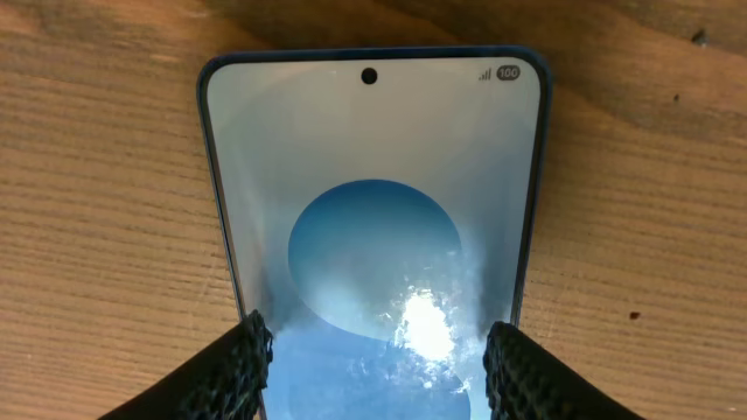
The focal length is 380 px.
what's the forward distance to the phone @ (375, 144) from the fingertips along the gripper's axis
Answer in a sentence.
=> Looking down the gripper's axis, the fingertips are behind the phone by 1.0 centimetres.
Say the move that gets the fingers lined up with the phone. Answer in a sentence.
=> Pointing the fingers straight at the phone calls for a shift of 0.1 centimetres to the right and 4.9 centimetres up.
